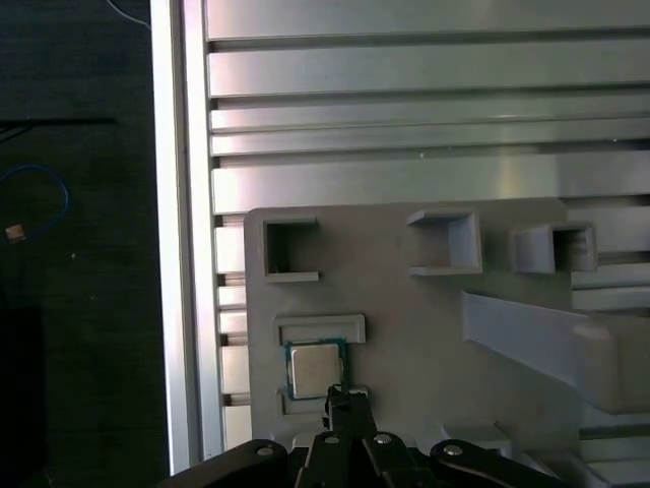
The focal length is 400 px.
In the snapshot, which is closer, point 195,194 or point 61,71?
point 195,194

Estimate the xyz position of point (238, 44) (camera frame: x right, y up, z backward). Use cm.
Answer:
(-6.0, 14.2, -27.6)

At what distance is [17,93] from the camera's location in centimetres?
111.3

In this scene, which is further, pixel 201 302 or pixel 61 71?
pixel 61 71

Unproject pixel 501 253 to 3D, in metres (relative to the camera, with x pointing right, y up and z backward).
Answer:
(0.118, -0.003, -0.269)

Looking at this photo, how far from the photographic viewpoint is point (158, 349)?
108.7 cm

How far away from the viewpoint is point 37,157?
3.640 feet

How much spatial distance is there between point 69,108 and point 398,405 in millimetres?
1248

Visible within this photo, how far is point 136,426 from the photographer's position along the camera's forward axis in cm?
108.3

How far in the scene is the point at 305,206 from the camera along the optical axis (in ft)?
0.88

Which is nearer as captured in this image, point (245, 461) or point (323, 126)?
point (245, 461)

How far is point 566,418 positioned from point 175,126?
329 mm

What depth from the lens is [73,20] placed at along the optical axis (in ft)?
3.69

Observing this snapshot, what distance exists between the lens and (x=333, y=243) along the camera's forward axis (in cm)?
26.5

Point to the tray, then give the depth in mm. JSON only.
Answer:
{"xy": [406, 337], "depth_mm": 264}

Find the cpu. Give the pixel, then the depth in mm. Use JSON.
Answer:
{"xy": [313, 369], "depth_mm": 248}

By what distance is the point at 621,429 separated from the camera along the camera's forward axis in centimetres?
27.3

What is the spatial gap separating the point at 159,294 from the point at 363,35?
3.224 feet

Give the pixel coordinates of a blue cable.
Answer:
(66, 197)

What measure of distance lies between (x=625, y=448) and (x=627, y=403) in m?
0.20
